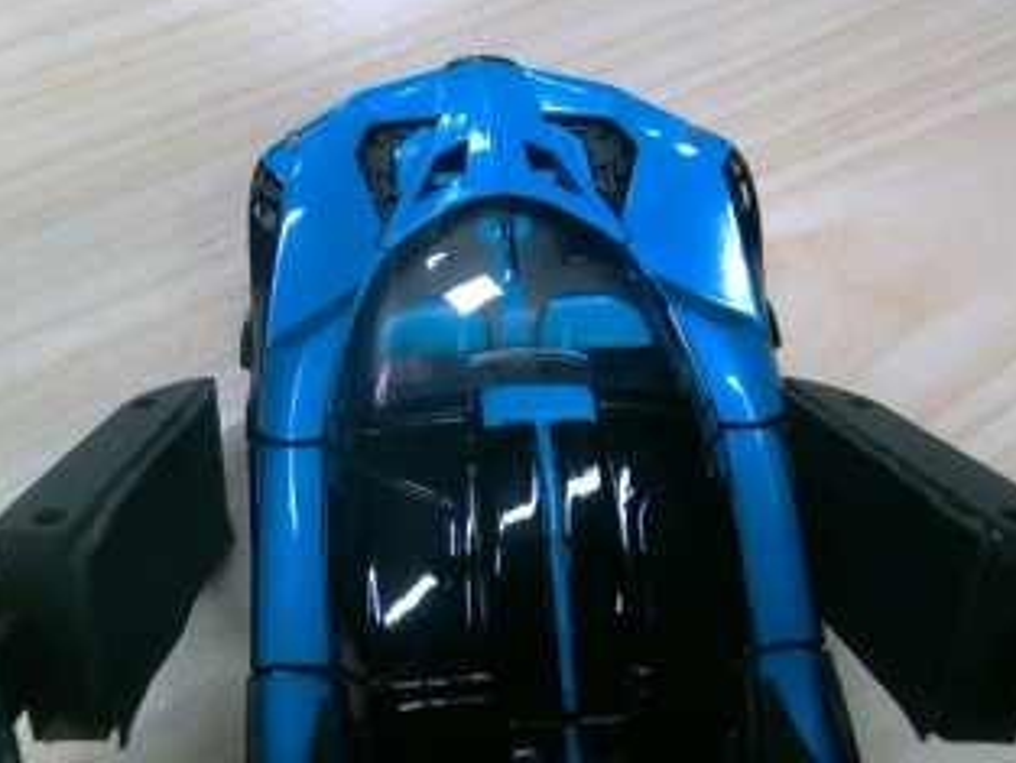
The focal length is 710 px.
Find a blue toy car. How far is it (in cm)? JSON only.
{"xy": [530, 602], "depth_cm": 6.9}
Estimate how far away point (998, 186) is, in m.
0.122
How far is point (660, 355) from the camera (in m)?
0.079
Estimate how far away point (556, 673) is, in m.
0.068
